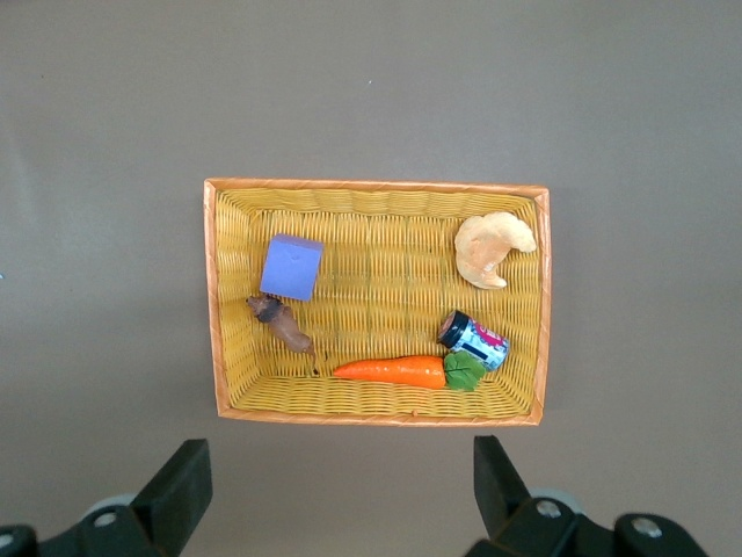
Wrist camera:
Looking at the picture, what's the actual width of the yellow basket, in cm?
39.5

